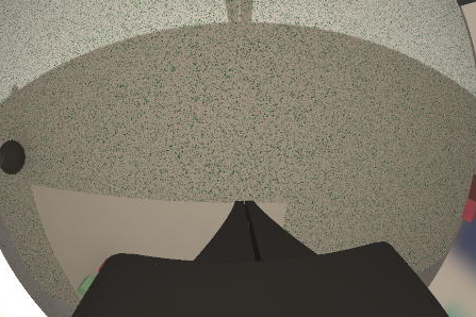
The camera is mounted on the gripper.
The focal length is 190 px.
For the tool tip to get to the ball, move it 292 mm left, 29 mm up and 23 mm forward.
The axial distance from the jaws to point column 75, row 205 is 48 mm.
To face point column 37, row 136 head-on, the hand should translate 263 mm left and 49 mm up.
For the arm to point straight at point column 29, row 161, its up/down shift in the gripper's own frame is 16 mm up.
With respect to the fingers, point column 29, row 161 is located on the left.
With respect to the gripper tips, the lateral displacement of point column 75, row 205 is 204 mm left.
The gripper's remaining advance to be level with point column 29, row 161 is 51 mm.
